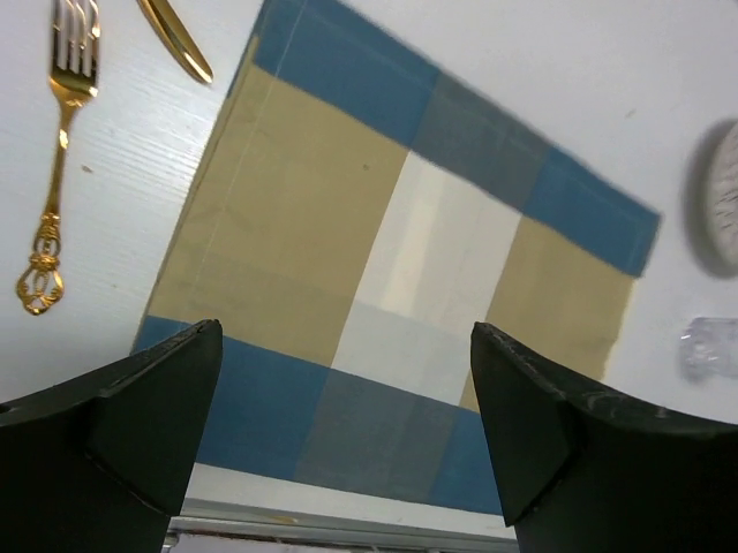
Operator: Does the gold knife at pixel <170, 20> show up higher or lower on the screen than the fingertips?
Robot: higher
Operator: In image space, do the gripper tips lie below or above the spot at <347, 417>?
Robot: above
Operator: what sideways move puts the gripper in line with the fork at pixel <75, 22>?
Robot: left by 7.1 inches
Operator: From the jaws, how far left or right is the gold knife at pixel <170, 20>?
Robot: left by 5.0 inches
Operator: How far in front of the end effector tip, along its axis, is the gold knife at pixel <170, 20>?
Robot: 9.9 inches
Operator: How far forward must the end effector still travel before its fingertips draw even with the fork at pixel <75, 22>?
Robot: 9.0 inches
